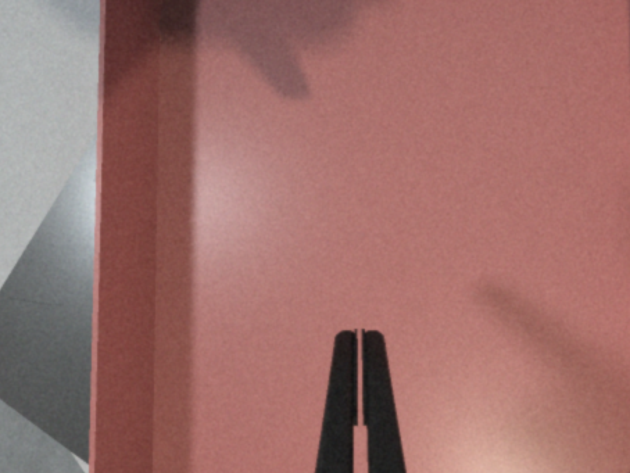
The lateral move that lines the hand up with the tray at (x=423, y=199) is 2.9 cm to the right.
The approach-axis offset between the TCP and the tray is 9.3 cm.
